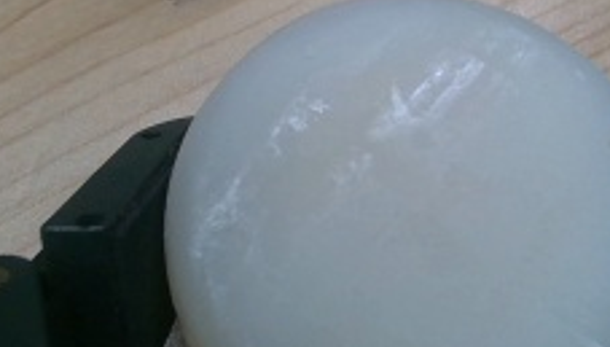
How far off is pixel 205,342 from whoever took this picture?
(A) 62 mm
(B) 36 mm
(A) 62 mm
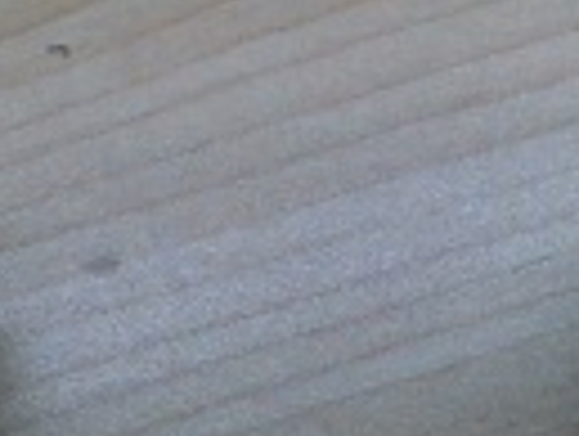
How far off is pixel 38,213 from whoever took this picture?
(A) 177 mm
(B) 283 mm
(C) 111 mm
(C) 111 mm
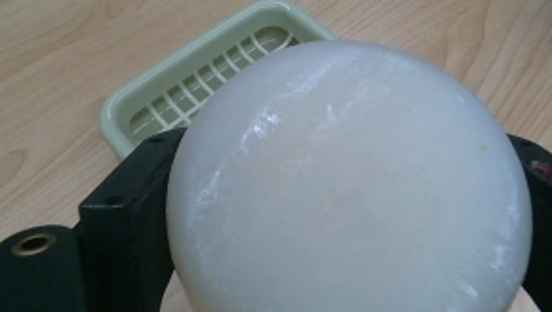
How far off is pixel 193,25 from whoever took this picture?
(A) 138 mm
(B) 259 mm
(B) 259 mm
